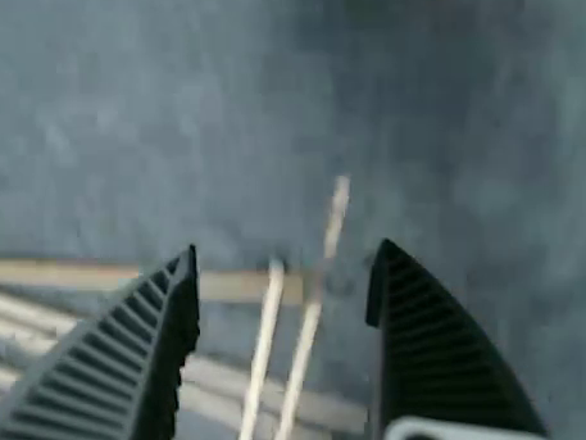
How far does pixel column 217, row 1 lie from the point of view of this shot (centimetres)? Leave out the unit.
22.5
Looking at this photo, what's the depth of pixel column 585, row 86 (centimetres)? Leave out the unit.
22.4
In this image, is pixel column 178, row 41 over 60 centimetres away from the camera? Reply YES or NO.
NO
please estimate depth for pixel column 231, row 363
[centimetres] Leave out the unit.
24.3
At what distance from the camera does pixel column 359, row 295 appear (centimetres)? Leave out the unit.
23.7
